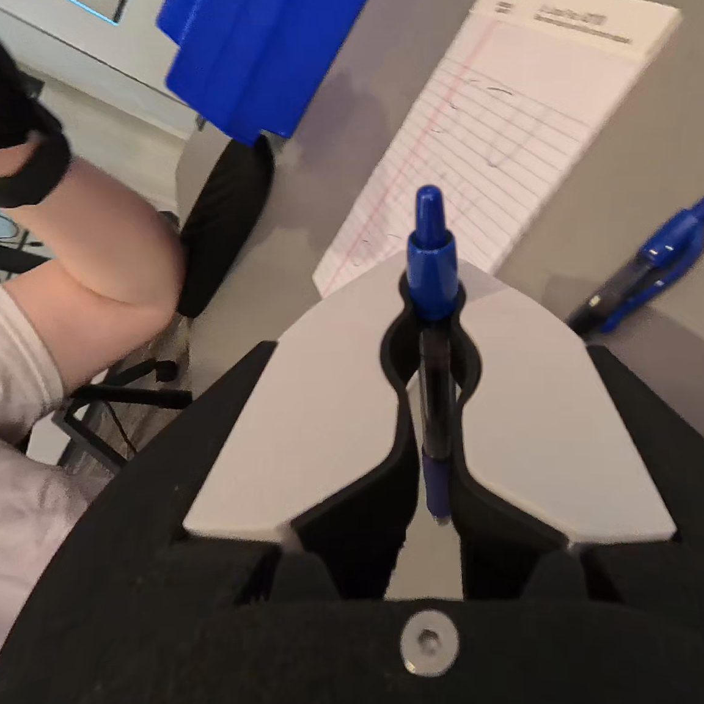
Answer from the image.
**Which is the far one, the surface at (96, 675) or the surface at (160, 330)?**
the surface at (160, 330)

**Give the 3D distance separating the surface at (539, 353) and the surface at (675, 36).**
6.0 inches

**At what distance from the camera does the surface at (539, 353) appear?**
3.5 inches

